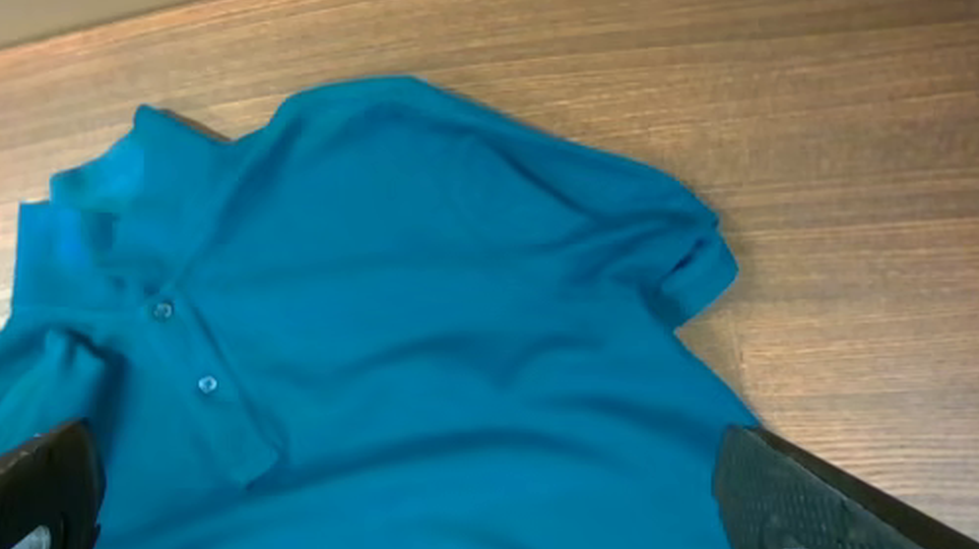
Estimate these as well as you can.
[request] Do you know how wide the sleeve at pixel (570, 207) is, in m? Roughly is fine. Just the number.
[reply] 0.08
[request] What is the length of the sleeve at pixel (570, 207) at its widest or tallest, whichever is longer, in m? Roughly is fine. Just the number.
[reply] 0.17
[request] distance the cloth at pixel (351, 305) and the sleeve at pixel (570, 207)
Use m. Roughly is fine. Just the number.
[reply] 0.15
